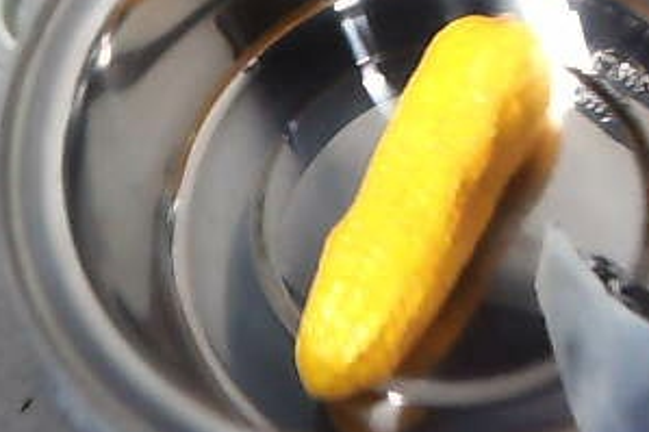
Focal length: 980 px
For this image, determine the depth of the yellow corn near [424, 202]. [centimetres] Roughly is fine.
approx. 28 cm
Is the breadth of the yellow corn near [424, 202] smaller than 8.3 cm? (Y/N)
Y
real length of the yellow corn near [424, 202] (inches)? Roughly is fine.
approx. 5 in
